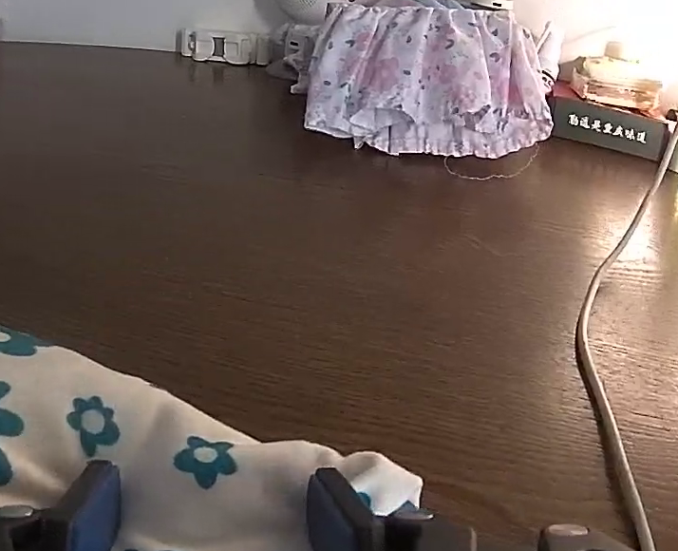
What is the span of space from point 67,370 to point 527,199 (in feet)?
1.187

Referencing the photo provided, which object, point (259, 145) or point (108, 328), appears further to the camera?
point (259, 145)

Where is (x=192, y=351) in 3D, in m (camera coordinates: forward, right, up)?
(0.270, -0.057, -0.029)

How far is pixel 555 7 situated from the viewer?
67.0 centimetres

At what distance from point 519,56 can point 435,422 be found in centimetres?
33.9

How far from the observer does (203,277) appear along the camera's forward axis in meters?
0.322

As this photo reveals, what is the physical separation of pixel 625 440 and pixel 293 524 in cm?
16.1

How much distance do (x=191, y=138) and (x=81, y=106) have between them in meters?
0.133

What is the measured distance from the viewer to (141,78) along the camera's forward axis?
66.7 centimetres

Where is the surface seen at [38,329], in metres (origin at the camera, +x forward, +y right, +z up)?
(0.270, -0.122, -0.021)

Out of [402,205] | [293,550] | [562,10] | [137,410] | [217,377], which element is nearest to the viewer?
[293,550]

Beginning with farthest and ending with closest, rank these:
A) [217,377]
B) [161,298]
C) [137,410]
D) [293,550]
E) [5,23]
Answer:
[5,23] > [161,298] > [217,377] > [137,410] > [293,550]

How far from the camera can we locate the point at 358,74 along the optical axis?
493 mm

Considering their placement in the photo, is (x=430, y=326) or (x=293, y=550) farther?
(x=430, y=326)

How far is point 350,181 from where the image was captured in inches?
17.81

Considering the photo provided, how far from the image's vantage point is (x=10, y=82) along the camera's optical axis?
640 millimetres

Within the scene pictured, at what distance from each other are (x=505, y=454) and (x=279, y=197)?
229mm

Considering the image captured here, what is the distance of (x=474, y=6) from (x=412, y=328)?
463mm

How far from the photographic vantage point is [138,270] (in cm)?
32.3

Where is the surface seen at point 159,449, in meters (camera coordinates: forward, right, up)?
(0.150, -0.040, -0.039)

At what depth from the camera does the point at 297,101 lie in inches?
24.33

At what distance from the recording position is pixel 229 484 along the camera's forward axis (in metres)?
0.143

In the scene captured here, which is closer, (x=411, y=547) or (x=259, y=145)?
(x=411, y=547)
